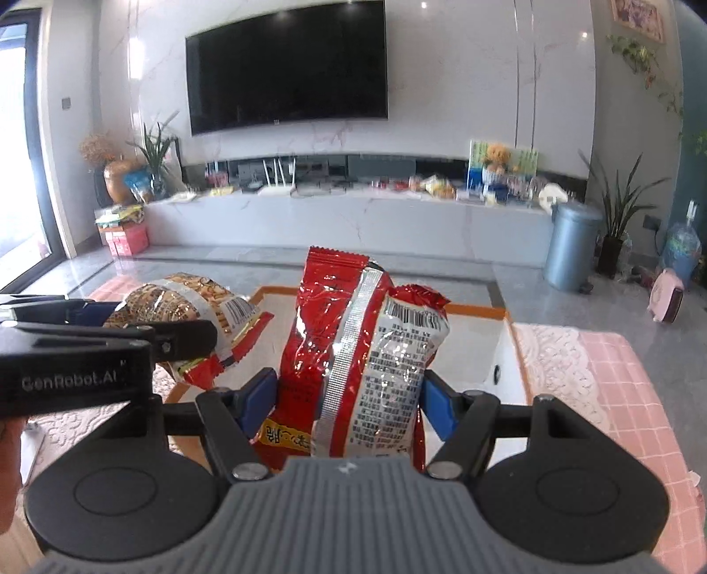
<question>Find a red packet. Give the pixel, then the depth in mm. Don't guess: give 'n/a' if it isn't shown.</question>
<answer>x=353, y=353, 122 millimeters</answer>
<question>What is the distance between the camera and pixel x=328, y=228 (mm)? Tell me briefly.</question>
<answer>Maybe 1697 millimeters.</answer>
